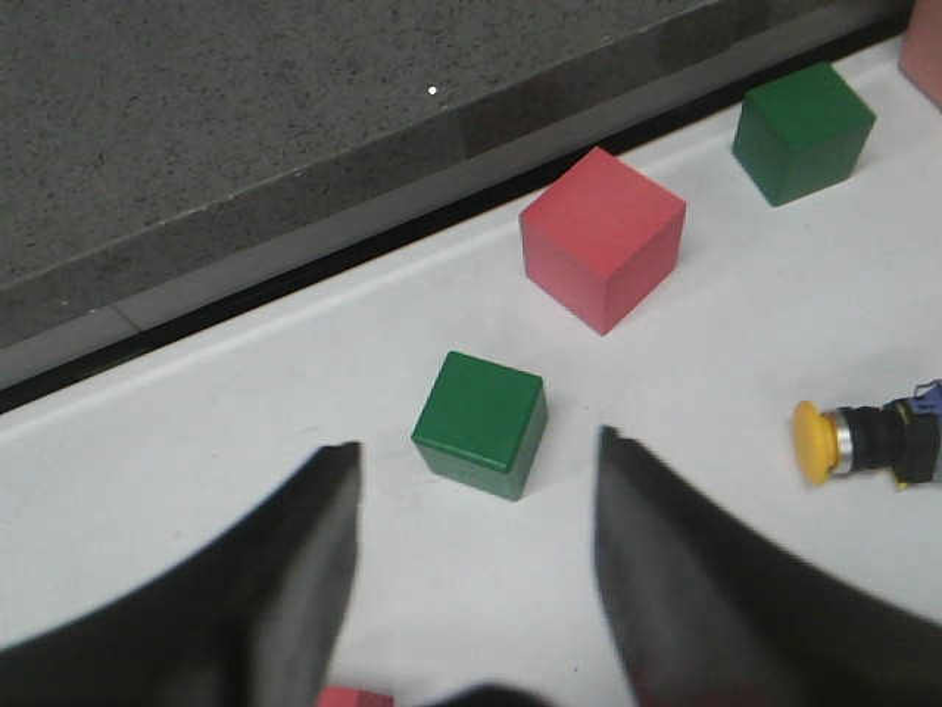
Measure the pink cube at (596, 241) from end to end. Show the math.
Physical size ≈ 8.2 cm
Edges: (548, 291), (656, 182)
Size in the image = √((656 − 548)² + (291 − 182)²) = 153 px
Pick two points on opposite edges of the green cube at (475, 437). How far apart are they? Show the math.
Physical size ≈ 6.2 cm
Edges: (461, 481), (500, 365)
Size in the image = √((500 − 461)² + (481 − 365)²) = 122 px
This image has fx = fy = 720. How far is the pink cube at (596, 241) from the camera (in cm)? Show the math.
Distance = focal length × physical size / size in the image = 720 × 8.2 / 153 = 38.6 cm
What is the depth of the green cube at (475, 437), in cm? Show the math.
Distance = focal length × physical size / size in the image = 720 × 6.2 / 122 = 36.6 cm
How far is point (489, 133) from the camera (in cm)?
39.1
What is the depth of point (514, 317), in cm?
41.6
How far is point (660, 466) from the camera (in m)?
0.10
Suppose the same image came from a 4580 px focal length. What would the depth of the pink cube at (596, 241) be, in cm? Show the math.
Distance = focal length × physical size / size in the image = 4580 × 8.2 / 153 = 245.5 cm
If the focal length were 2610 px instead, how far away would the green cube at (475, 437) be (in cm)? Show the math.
Distance = focal length × physical size / size in the image = 2610 × 6.2 / 122 = 132.6 cm
